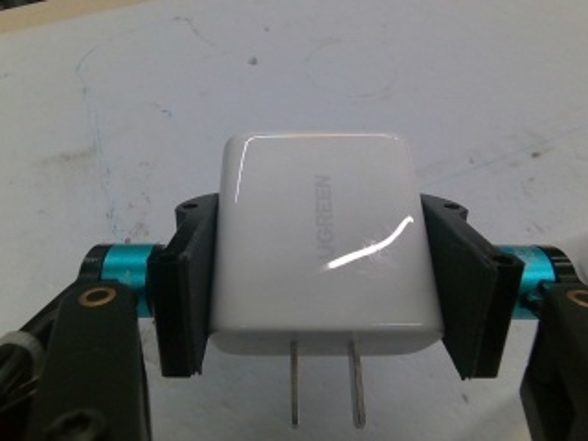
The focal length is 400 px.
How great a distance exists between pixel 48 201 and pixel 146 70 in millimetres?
96

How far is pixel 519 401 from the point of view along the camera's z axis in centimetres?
12.8

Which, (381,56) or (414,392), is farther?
(381,56)

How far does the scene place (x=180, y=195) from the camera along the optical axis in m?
0.174

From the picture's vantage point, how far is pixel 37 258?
0.157m

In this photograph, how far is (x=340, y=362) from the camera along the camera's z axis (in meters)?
0.131

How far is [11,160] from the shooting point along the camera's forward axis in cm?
18.7

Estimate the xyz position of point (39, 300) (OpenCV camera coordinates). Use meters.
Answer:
(-0.096, 0.030, 0.147)

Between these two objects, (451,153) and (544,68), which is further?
(544,68)

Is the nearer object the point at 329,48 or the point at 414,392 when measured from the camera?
the point at 414,392

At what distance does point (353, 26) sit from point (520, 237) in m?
0.163

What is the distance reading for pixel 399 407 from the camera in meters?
0.127

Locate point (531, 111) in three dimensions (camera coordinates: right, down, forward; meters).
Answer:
(0.120, -0.055, 0.204)

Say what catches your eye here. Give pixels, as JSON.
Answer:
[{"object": "white charger", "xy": [315, 248]}]

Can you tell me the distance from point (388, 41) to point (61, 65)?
194 mm

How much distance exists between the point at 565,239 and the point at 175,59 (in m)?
0.216

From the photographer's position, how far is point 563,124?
7.83 inches

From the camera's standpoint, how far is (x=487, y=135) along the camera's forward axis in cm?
19.5
